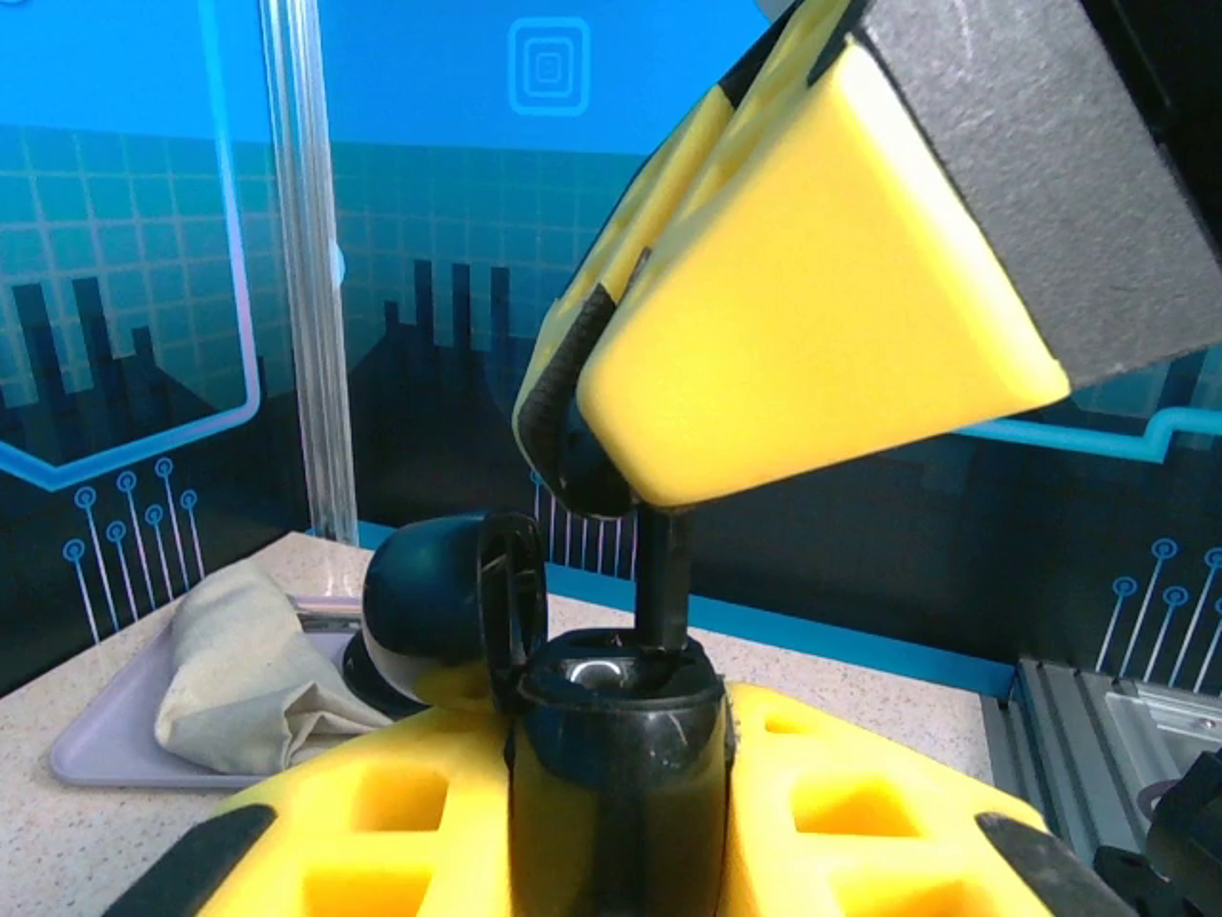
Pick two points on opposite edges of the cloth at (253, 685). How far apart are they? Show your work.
Actual size ≈ 13.1 cm
Edges: (173, 751), (309, 640)
Size in the image = √((309 − 173)² + (751 − 640)²) = 176 px
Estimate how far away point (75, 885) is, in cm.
41.4
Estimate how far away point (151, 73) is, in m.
0.593
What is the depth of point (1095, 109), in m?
0.067
